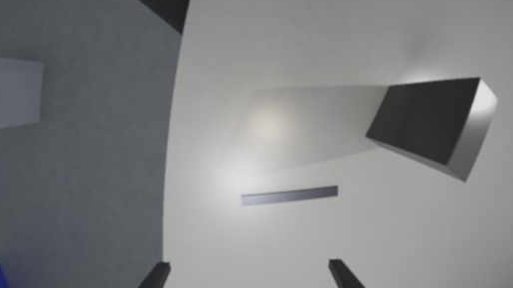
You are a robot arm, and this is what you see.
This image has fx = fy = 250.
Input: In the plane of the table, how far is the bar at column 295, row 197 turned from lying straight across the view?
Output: 6°
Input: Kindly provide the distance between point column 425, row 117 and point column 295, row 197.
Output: 163 mm
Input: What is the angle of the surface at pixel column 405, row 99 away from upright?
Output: 0°
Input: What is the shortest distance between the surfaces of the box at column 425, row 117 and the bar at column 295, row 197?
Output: 65 mm
